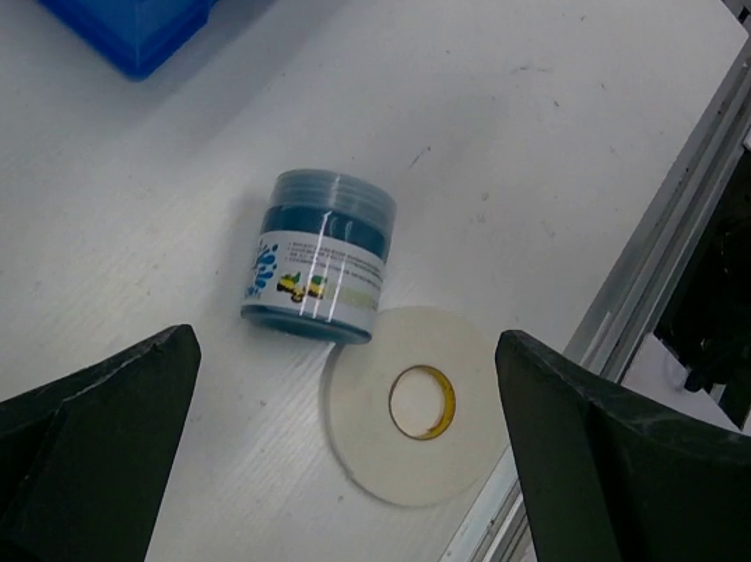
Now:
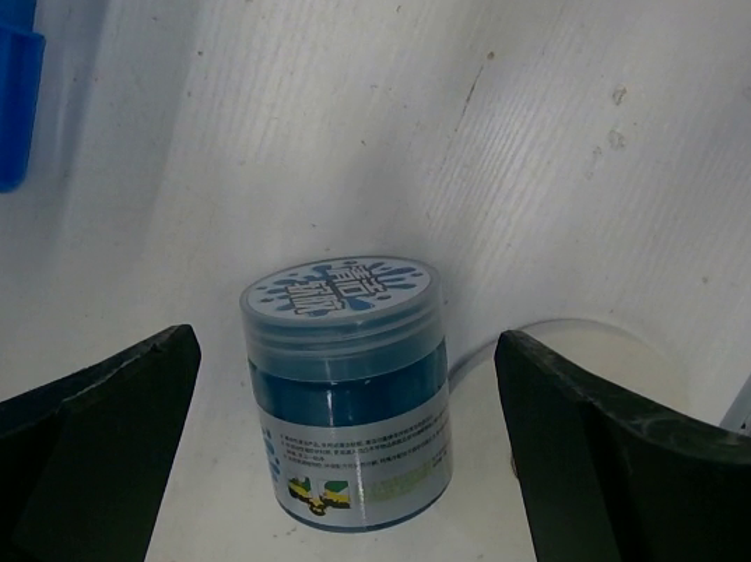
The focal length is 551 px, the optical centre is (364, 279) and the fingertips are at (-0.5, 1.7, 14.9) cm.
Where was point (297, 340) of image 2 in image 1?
[322, 183]
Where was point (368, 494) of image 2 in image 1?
[340, 294]
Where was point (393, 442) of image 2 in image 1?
[361, 266]
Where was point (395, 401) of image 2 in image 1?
[368, 242]
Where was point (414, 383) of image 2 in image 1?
[378, 242]
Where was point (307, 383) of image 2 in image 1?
[321, 209]
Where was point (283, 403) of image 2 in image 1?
[300, 220]
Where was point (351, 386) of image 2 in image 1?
[349, 218]
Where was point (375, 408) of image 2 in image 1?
[358, 238]
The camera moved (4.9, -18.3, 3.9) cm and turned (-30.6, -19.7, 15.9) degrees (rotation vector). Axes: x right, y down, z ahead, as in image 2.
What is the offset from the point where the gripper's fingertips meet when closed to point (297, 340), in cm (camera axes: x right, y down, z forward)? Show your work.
In image 1: (322, 183)
Lens distortion: small
Without the rotation = (322, 183) rotated by (30.6, 19.7, -15.9) degrees = (449, -208)
Shift in y = -208 - 340 = -548 px
Pixels from centre = -208 - 279 = -487 px
Depth = (focal length * move down - pixels from centre * move ahead) / shift = (551 * (-18.3) - (-487) * 3.9) / (-548) = (-10083.3 - (-1899.3)) / (-548) = -8184 / (-548) = 14.9 cm
Right of the camera = (x - centre x) * depth / focal length = (297 - 364) * 14.9 / 551 = -1.8 cm
Down from the camera = (y - centre y) * depth / focal length = (340 - 279) * 14.9 / 551 = 1.6 cm
Offset = (right, down, depth) - fingertips = (-1.8, 1.6, 14.9) - (-0.5, 1.7, 14.9) = (-1.3, -0.1, 0.0) cm
Is that point where the fingertips would close? yes
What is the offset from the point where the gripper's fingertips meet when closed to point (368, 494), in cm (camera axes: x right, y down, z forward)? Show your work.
In image 1: (340, 294)
Lens distortion: small
Without the rotation = (340, 294) rotated by (30.6, 19.7, -15.9) degrees = (506, -56)
Shift in y = -56 - 494 = -550 px
Pixels from centre = -56 - 279 = -335 px
Depth = (focal length * move down - pixels from centre * move ahead) / shift = (551 * (-18.3) - (-335) * 3.9) / (-550) = (-10083.3 - (-1306.5)) / (-550) = -8776.8 / (-550) = 16.0 cm
Right of the camera = (x - centre x) * depth / focal length = (368 - 364) * 16.0 / 551 = 0.1 cm
Down from the camera = (y - centre y) * depth / focal length = (494 - 279) * 16.0 / 551 = 6.2 cm
Offset = (right, down, depth) - fingertips = (0.1, 6.2, 16.0) - (-0.5, 1.7, 14.9) = (0.6, 4.5, 1.1) cm
Is that point where the fingertips would close? no
